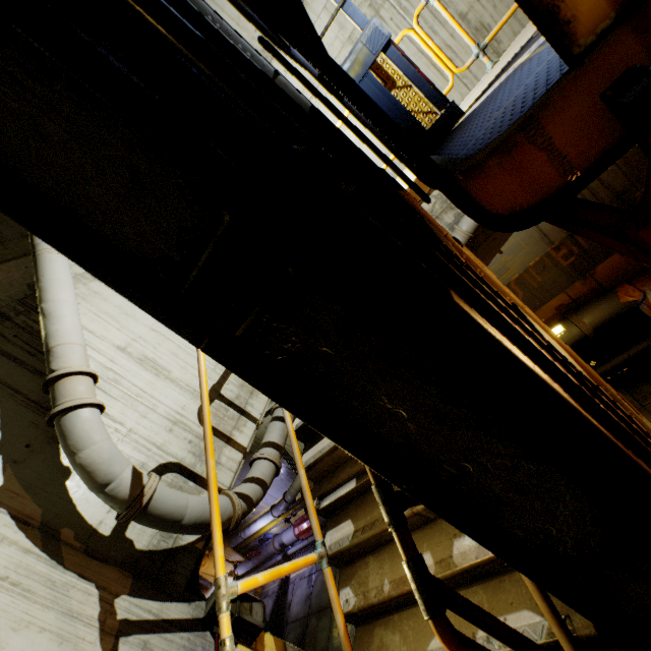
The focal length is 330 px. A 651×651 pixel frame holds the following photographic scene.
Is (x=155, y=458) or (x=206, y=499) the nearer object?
(x=206, y=499)

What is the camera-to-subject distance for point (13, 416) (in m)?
4.86

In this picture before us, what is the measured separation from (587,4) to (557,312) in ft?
38.5

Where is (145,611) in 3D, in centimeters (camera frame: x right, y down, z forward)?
(-231, 369, 419)

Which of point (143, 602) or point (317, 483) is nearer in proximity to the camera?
point (317, 483)

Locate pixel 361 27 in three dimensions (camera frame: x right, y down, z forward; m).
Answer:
(0.34, -2.78, 3.04)

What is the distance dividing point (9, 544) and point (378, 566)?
4327 millimetres

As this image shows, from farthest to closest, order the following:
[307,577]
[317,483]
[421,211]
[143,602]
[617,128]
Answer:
[307,577] → [143,602] → [317,483] → [421,211] → [617,128]

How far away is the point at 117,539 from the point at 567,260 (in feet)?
40.3

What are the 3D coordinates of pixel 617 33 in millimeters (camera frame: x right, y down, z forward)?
(706, -706, 786)

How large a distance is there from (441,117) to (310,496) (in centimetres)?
405

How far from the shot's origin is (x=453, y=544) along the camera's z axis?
2459 mm

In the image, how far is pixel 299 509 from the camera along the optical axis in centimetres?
1593

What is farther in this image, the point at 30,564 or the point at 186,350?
the point at 186,350

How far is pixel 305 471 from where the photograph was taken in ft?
12.1

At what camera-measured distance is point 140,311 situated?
7688 millimetres

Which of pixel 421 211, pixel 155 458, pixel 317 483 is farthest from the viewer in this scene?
pixel 155 458

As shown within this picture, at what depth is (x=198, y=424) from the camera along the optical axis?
6.71 metres

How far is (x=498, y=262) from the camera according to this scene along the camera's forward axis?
988 centimetres

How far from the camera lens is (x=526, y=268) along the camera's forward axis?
9.84m

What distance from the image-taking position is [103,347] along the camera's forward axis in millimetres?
6492

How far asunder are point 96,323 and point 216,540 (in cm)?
597

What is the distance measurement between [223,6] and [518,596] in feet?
38.8
